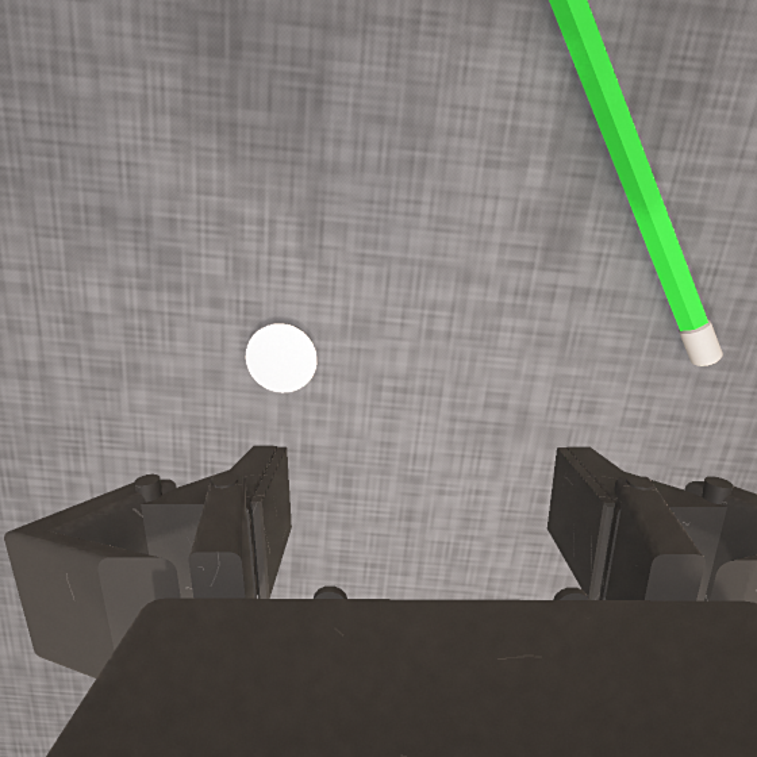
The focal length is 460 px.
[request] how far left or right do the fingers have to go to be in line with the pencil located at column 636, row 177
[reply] 6.5 centimeters to the right
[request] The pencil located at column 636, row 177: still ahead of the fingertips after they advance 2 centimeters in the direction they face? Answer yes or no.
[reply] yes
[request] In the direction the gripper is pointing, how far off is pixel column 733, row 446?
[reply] 5.5 centimeters
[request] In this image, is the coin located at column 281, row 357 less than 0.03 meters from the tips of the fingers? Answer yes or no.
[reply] no
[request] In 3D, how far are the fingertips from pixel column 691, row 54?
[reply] 14.8 centimeters
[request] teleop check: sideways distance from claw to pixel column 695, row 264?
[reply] 9.4 centimeters to the right
